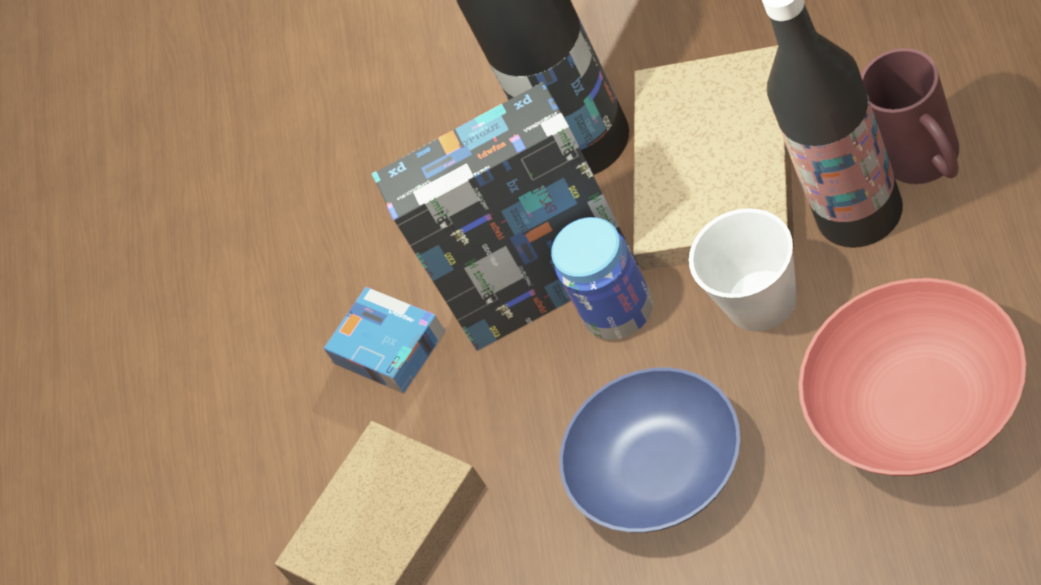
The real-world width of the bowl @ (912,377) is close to 0.18m.
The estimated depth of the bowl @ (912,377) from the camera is 1.99m.
